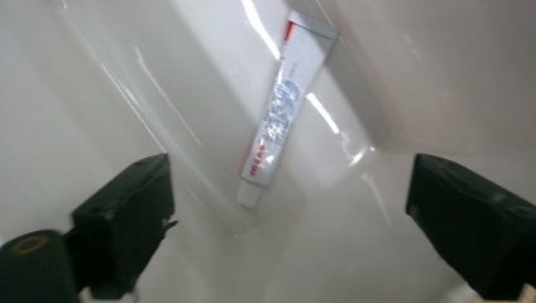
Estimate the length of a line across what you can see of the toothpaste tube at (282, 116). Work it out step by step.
Physical span ≈ 14.1 cm
Endpoints: (252, 207), (315, 19)
Span in pixels = sqrt((315 - 252)^2 + (207 - 19)^2) = 198 px
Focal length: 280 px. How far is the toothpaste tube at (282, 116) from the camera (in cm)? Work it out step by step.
Depth = focal length * physical span / span in pixels = 280 * 14.1 / 198 = 19.9 cm
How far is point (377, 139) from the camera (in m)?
0.203
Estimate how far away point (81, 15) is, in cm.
18.6
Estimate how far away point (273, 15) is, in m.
0.189
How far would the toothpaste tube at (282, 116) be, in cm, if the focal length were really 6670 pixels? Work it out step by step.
Depth = focal length * physical span / span in pixels = 6670 * 14.1 / 198 = 475.0 cm
